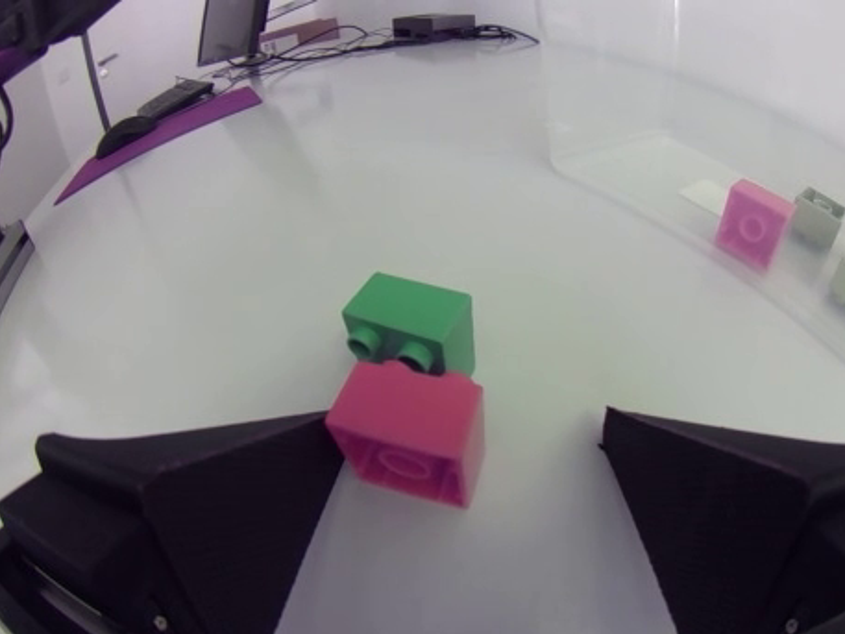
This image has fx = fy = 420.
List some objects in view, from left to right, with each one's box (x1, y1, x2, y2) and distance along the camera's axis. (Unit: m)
- purple desk mat: [54, 87, 263, 205], 0.519 m
- black keyboard: [139, 79, 214, 120], 0.603 m
- computer monitor: [198, 0, 270, 67], 0.685 m
- pink toy block: [325, 360, 484, 508], 0.087 m
- green toy block: [342, 274, 475, 375], 0.109 m
- pink toy block: [716, 179, 793, 270], 0.163 m

